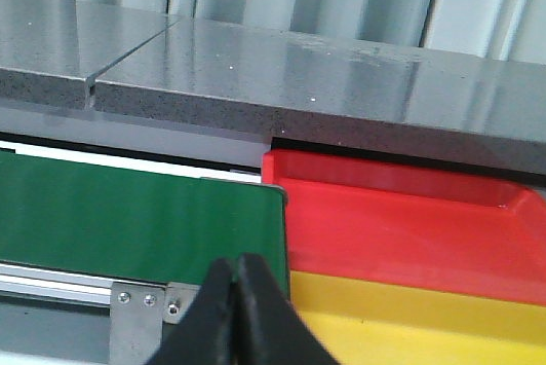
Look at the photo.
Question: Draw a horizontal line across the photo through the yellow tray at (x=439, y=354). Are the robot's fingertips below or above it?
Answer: above

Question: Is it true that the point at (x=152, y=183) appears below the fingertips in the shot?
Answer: no

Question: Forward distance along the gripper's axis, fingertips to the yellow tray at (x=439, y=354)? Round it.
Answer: 20 cm

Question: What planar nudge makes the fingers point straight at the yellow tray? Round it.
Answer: 15 cm to the right; 20 cm down

